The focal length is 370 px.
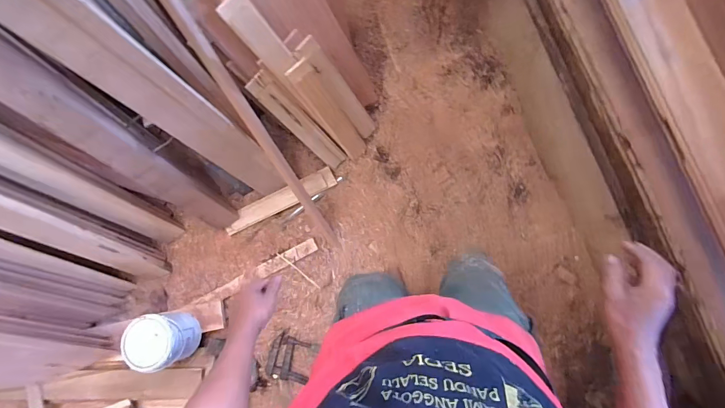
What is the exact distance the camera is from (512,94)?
1.395m

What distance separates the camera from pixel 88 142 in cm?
103.7

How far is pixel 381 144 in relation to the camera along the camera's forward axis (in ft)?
4.757

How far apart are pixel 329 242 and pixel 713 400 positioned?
114.0cm

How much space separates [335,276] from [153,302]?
79.3 centimetres

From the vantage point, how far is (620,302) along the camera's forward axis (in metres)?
0.488

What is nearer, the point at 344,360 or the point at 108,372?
the point at 344,360

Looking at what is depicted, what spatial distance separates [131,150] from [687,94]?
1393mm

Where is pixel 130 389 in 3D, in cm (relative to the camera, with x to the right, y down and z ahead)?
(-104.4, 83.3, 164.9)

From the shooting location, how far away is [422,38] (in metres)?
1.439

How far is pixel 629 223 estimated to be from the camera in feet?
2.610

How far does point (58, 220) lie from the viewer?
134.4 cm

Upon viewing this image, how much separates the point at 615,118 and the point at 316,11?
839mm

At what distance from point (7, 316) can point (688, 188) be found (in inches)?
77.68

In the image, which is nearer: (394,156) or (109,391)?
(394,156)

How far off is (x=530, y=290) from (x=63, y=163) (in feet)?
5.695

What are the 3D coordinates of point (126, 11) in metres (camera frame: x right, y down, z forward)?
(-0.659, -0.538, 1.023)

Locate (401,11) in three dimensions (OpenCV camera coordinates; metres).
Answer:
(0.159, -0.776, 1.474)

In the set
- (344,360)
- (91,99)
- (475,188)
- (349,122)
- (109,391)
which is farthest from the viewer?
(109,391)

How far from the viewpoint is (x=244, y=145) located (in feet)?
4.280

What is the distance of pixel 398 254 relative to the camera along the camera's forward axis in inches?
57.35

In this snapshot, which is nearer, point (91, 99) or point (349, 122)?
point (91, 99)

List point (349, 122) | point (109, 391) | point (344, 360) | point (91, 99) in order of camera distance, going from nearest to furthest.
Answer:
point (344, 360) → point (91, 99) → point (349, 122) → point (109, 391)
